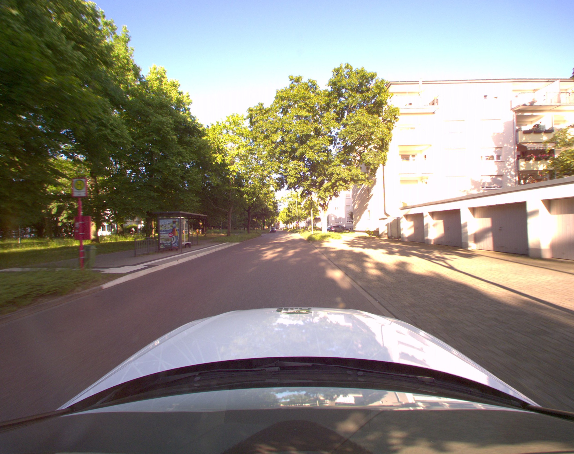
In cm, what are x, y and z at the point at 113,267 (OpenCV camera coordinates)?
(-663, 155, 803)

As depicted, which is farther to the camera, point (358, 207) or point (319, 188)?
point (358, 207)

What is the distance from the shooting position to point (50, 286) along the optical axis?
491 centimetres

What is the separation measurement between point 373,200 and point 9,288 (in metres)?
26.9

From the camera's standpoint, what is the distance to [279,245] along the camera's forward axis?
16.3 m

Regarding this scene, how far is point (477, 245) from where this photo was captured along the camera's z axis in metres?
9.81

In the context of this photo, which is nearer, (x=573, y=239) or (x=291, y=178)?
(x=573, y=239)

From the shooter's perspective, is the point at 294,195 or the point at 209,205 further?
the point at 294,195

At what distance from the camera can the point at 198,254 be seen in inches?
484

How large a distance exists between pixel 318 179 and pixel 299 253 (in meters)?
9.36

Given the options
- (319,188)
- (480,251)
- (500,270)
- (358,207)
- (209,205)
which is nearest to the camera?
(500,270)

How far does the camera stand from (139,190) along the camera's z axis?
1648cm

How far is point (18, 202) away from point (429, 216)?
19295 mm

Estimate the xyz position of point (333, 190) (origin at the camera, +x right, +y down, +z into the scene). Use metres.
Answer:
(4.06, -3.37, 20.66)

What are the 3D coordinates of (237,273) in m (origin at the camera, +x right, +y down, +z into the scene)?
(-1.75, 1.53, 7.00)

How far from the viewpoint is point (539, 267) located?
5853mm

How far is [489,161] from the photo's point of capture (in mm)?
21297

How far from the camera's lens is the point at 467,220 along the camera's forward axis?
9.99 meters

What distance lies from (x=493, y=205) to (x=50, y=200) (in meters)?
20.6

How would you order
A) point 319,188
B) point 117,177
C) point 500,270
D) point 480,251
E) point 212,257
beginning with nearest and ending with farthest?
1. point 500,270
2. point 480,251
3. point 212,257
4. point 117,177
5. point 319,188

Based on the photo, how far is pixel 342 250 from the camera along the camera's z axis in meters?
12.2

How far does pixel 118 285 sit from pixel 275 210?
59.2 m

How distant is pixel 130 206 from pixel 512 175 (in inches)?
1351
